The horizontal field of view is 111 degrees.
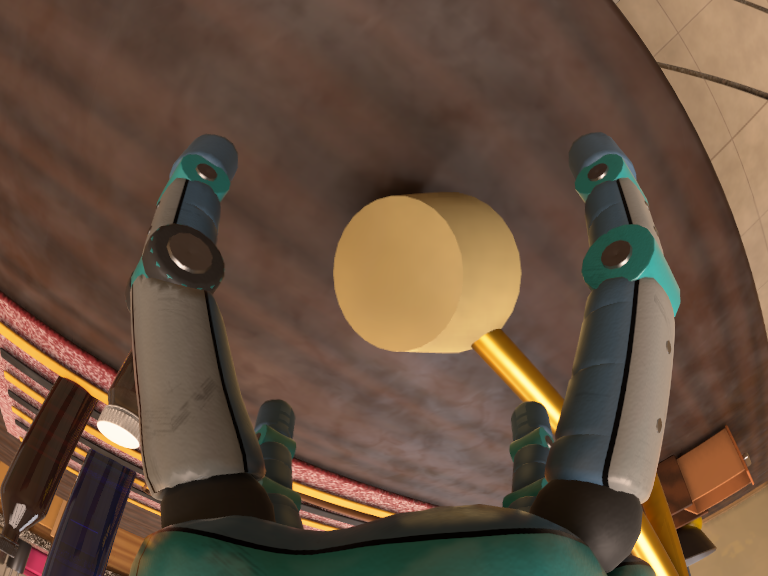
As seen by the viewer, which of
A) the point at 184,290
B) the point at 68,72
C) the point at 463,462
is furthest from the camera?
the point at 463,462

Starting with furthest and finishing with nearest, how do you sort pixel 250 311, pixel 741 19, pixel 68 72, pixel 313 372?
pixel 741 19, pixel 313 372, pixel 250 311, pixel 68 72

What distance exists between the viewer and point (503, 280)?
0.591 ft

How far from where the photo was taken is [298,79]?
184 mm

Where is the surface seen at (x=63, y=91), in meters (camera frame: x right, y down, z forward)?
(-0.204, -0.125, 0.173)

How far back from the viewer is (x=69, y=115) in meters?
0.184

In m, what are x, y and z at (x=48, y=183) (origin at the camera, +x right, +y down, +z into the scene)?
(-0.246, -0.077, 0.212)

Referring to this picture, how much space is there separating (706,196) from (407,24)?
23.1cm

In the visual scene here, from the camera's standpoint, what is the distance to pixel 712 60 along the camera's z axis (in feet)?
2.419

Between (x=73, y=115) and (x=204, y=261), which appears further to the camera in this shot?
(x=73, y=115)

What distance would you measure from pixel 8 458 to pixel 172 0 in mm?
1139

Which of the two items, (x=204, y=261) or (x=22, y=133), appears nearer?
(x=204, y=261)

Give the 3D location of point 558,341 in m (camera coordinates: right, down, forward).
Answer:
(0.141, 0.043, 0.298)

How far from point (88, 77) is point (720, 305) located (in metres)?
0.520

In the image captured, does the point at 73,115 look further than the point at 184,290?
Yes

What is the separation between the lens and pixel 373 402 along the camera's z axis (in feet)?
1.141

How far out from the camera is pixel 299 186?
0.729 feet

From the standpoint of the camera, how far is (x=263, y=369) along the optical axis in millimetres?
323

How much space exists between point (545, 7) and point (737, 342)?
0.390 metres

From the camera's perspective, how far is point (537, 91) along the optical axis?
184 mm

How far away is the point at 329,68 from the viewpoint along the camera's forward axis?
18.0 centimetres

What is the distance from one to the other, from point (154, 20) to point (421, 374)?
1.030 feet

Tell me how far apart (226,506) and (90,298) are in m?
0.335
